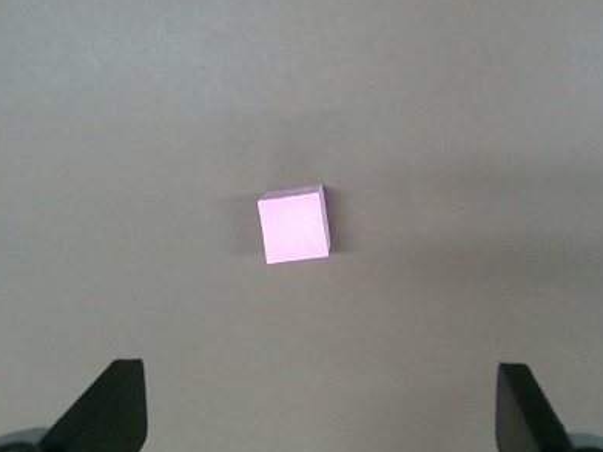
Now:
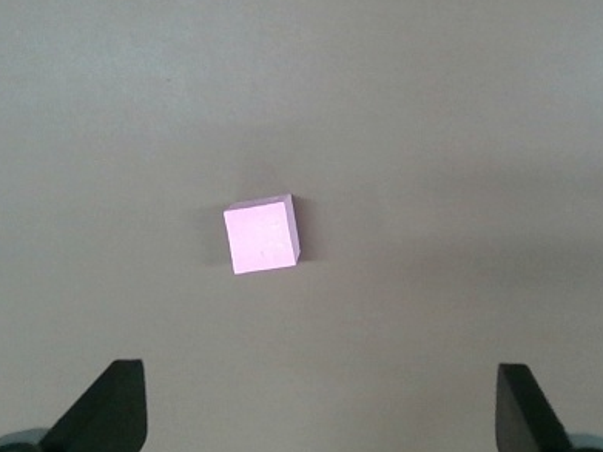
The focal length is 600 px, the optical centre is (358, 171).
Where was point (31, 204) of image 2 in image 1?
[61, 189]
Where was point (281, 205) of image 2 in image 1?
[315, 196]
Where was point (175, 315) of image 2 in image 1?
[203, 304]
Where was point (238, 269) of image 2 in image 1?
[270, 259]
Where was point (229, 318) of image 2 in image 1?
[257, 308]
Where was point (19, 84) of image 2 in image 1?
[52, 68]
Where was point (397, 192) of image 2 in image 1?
[429, 185]
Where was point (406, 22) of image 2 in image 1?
[443, 14]
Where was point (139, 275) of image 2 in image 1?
[168, 263]
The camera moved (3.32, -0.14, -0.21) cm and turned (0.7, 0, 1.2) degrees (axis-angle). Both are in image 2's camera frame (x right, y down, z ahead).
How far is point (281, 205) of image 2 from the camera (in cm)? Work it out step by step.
Match in image 1: (315, 196)
Lens distortion: small
Corrected for the turn = (315, 196) rotated by (-0.7, 0, -1.2) degrees = (316, 204)
Disparity in x = 316 - 281 = 35 px
Pixels from centre = 316 - 358 = -42 px
Depth = (focal length * move right - pixels from centre * move ahead) / disparity = (600 * 3.32 - (-42) * (-0.21)) / 35 = (1992 - 8.82) / 35 = 1983.18 / 35 = 56.7 cm
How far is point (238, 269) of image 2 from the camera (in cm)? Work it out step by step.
Match in image 1: (270, 259)
Lens distortion: small
Corrected for the turn = (270, 259) rotated by (-0.7, 0, -1.2) degrees = (272, 268)
Disparity in x = 272 - 238 = 34 px
Pixels from centre = 272 - 358 = -86 px
Depth = (focal length * move right - pixels from centre * move ahead) / disparity = (600 * 3.32 - (-86) * (-0.21)) / 34 = (1992 - 18.06) / 34 = 1973.94 / 34 = 58.1 cm
